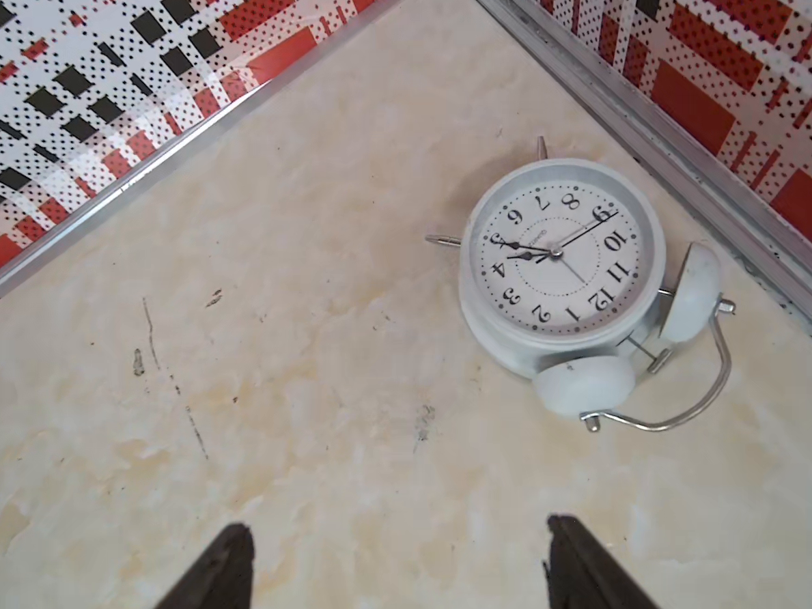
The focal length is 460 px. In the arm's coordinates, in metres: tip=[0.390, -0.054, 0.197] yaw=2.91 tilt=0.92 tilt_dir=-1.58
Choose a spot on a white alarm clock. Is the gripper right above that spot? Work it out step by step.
White alarm clock: at (566, 301)
Going straight down, the gripper lands at: (491, 539)
Gap right in the image ≈ 0.053 m
Gap up in the image ≈ 0.107 m
Image right, in the arm's axes = (cos(yaw), sin(yaw)) = (cos(2.91), sin(2.91)) = (-0.973, 0.230)
Image up, in the arm's axes = (-sin(yaw), cos(yaw)) = (-0.230, -0.973)
Move = gap right * image right + gap up * image up = 0.053 * (-0.973, 0.230) + 0.107 * (-0.230, -0.973) = (-0.076, -0.092) m
New position = tip + move = (0.390, -0.054) + (-0.076, -0.092) = (0.314, -0.146) m
Length of the move = sqrt((-0.076)^2 + (-0.092)^2) = 0.119 m
Lined up (within 0.02 m)? 0.119 >= 0.02, so no
